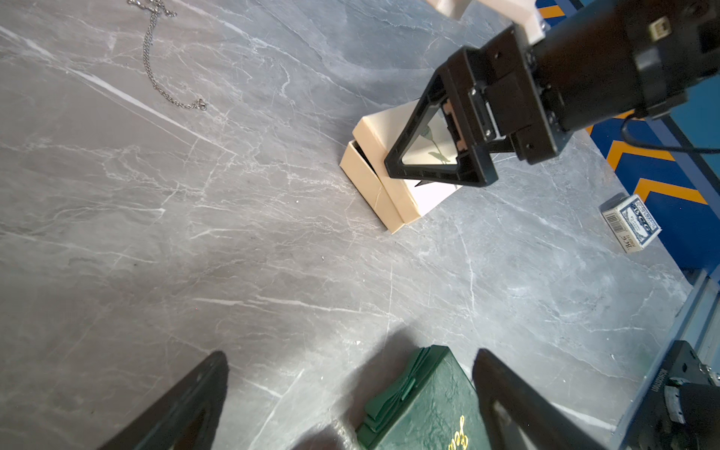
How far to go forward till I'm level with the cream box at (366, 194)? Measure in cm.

approximately 16.4 centimeters

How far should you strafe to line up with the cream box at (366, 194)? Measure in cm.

1.4 centimeters to the right

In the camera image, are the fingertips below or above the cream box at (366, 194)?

below

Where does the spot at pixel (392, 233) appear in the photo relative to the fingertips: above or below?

above

